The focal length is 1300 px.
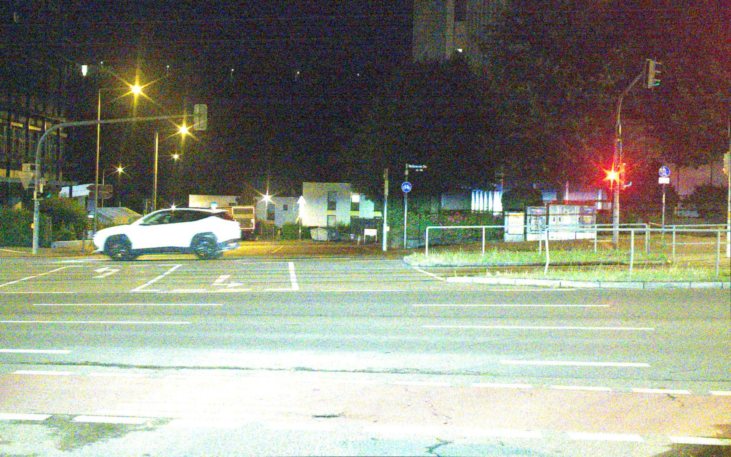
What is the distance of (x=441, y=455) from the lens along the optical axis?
8.41m

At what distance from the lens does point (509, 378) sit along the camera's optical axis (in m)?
12.5

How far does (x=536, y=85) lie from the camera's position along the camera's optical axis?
6320 centimetres

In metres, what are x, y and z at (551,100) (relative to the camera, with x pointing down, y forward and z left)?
(-4.91, 52.27, -7.55)

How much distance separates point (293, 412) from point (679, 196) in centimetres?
5050

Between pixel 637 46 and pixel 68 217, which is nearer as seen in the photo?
pixel 637 46

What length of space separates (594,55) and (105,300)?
3619 cm

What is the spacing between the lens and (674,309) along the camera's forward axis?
19714 mm

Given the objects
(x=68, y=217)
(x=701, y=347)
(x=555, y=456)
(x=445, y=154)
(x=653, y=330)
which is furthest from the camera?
(x=68, y=217)

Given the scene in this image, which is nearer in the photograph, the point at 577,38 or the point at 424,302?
the point at 424,302

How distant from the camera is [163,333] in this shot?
16018 millimetres

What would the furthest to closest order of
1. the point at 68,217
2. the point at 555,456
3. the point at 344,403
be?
the point at 68,217 > the point at 344,403 > the point at 555,456

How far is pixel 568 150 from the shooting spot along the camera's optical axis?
5421 cm

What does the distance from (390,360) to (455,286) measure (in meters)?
11.4

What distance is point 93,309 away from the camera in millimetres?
19548

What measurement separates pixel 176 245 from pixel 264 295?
59.4 feet

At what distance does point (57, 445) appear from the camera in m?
8.46

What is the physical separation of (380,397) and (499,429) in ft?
5.60

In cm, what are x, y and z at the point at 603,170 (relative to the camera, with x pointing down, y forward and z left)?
(-205, 5076, -937)

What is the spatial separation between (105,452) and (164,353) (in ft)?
18.1

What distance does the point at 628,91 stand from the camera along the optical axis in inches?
2063

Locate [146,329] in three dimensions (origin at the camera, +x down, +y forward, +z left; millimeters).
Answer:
(1314, 16383, 2723)
